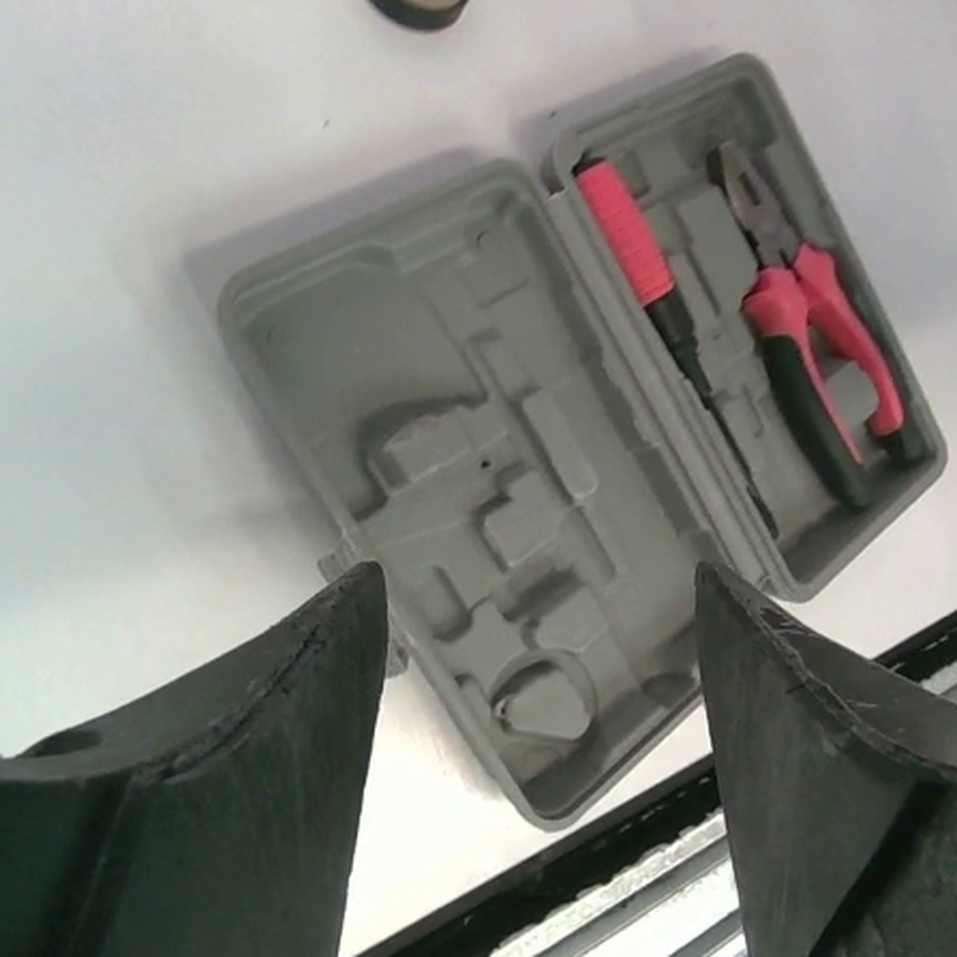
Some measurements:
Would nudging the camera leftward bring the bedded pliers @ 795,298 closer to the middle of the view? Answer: no
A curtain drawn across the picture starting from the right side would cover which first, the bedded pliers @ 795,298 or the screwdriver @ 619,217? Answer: the bedded pliers
